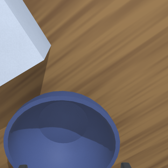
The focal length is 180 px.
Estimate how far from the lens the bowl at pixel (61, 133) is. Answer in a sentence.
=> From where the picture was taken, the bowl at pixel (61, 133) is about 6.3 inches away.
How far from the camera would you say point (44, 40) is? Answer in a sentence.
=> The distance from the camera to point (44, 40) is 4.7 inches.
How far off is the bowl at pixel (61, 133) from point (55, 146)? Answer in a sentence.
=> The 3D distance between point (55, 146) and the bowl at pixel (61, 133) comes to 0.5 inches.
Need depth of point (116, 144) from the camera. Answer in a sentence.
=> The image puts point (116, 144) at a depth of 5.2 inches.
